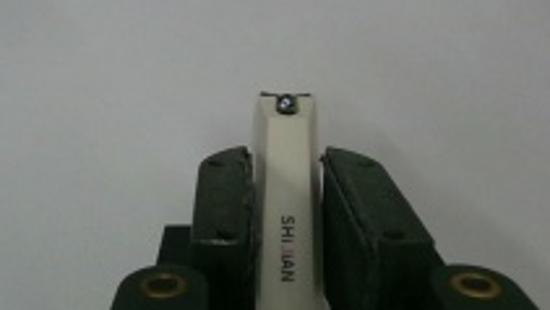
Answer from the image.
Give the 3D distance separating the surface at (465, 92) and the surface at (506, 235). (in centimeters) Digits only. 3.8
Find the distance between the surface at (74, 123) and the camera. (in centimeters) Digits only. 14.8
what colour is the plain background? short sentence The background is light grey.
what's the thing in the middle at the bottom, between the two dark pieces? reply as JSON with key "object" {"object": "slim off-white item with a shiny metal tip and lettering on it, looks like a nail clipper"}
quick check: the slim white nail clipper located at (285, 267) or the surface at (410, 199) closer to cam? slim white nail clipper located at (285, 267)
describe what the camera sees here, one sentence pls Two dark gripper jaws are on either side of a slim off-white item with a metal tip, against a plain pale grey surface.
